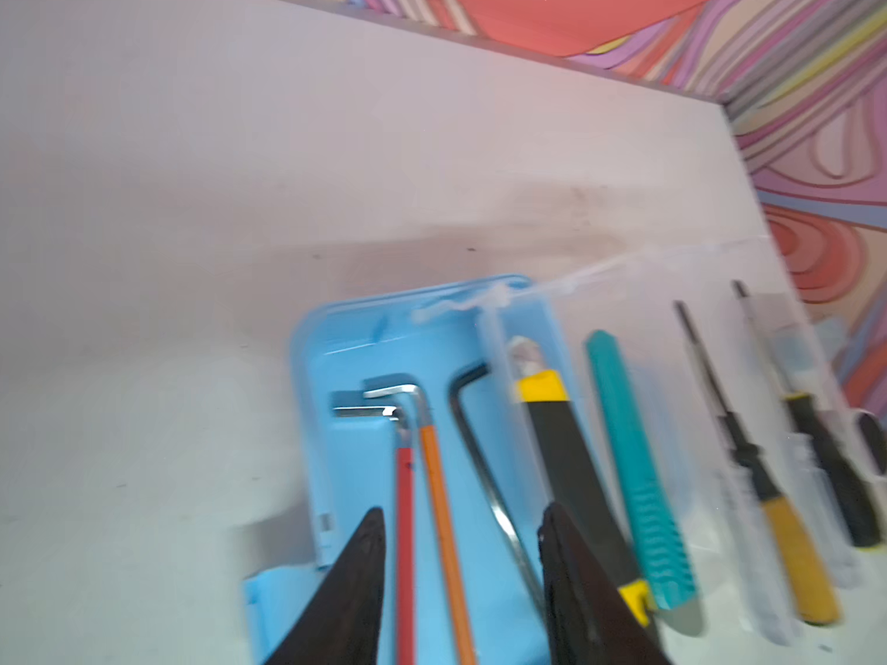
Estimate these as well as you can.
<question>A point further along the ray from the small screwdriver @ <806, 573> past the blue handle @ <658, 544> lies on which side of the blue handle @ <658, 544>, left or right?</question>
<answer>left</answer>
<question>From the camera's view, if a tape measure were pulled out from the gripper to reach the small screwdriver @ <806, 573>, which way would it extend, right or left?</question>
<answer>right</answer>
